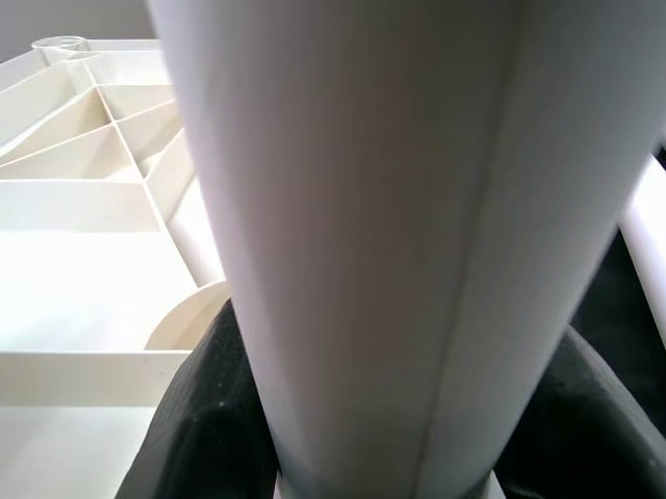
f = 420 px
Question: Which one is less deep in the scene, the surface at x=534, y=238 or the surface at x=116, y=115?
Answer: the surface at x=534, y=238

Question: Out of the surface at x=468, y=29 and the surface at x=47, y=124, which is closer in?
Answer: the surface at x=468, y=29

Question: The surface at x=410, y=105 or the surface at x=110, y=174, farther from camera?
Answer: the surface at x=110, y=174

Question: Estimate the camera's range to the surface at x=552, y=187. Use meters.
Answer: ~0.043 m

